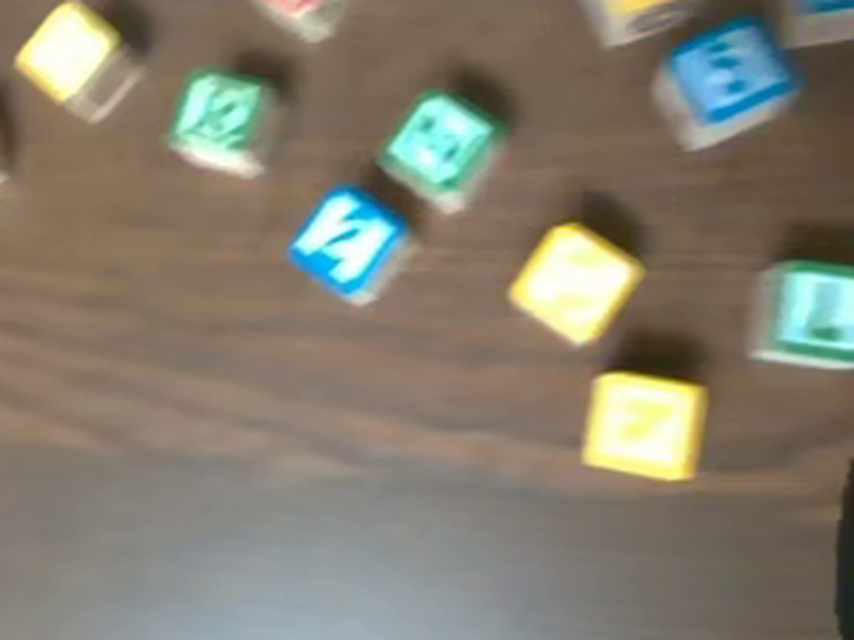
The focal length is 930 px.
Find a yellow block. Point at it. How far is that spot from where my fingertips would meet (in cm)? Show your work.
Where the fingertips would meet: pixel (340, 618), depth ≈ 9.5 cm
Yellow block: pixel (646, 415), depth ≈ 29.8 cm
Forward = object depth - fingertip depth = 29.8 - 9.5 = 20.3 cm
Right of the fingertips ≈ 9.8 cm
Down from the fingertips ≈ 1.0 cm
Total distance = √(forward² + right² + down²) = √(20.3² + 9.8² + 1.0²) = 22.6 cm
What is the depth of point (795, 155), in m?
0.329
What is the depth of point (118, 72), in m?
0.374
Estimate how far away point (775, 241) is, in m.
0.326
